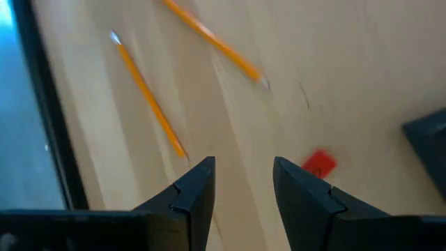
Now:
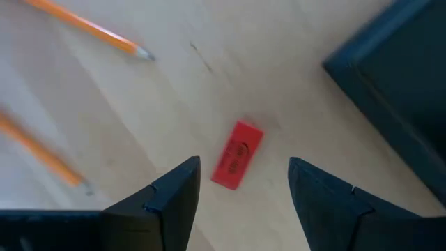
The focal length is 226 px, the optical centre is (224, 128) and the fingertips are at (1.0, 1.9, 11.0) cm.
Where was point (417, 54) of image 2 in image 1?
out of view
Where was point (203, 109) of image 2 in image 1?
[294, 133]
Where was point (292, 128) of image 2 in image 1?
[361, 167]
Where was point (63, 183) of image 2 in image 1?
[173, 153]
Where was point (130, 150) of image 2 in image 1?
[228, 144]
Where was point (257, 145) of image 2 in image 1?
[328, 172]
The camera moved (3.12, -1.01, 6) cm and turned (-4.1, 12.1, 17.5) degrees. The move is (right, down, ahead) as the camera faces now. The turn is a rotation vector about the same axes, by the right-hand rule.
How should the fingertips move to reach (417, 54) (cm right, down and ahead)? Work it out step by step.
In image 1: out of view, so can't triangulate
Estimated depth: about 9.7 cm
Right of the camera = (x - centre x) * depth / focal length = (417 - 224) * 9.7 / 226 = 8.3 cm
Down from the camera = (y - centre y) * depth / focal length = (54 - 128) * 9.7 / 226 = -3.2 cm
From the fingertips = (right, down, depth) - fingertips = (8.3, -3.2, 9.7) - (1.0, 1.9, 11.0) = (7.3, -5.1, -1.3) cm
Would the fingertips close on that exact spot? no
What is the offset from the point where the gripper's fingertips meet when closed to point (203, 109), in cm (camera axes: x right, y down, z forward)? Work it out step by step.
In image 1: (294, 133)
Lens distortion: small
Corrected for the turn = (294, 133) rotated by (4.1, -12.1, -17.5) degrees = (241, 104)
Parallax in x = 241 - 203 = 38 px
Pixels from centre = 241 - 224 = 17 px
Depth = (focal length * move right - pixels from centre * move ahead) / parallax = (226 * 3.12 - 17 * 6) / 38 = (705.12 - 102) / 38 = 603.12 / 38 = 15.9 cm
Right of the camera = (x - centre x) * depth / focal length = (203 - 224) * 15.9 / 226 = -1.5 cm
Down from the camera = (y - centre y) * depth / focal length = (109 - 128) * 15.9 / 226 = -1.3 cm
From the fingertips = (right, down, depth) - fingertips = (-1.5, -1.3, 15.9) - (1.0, 1.9, 11.0) = (-2.5, -3.2, 4.9) cm
Would the fingertips close on that exact spot? no
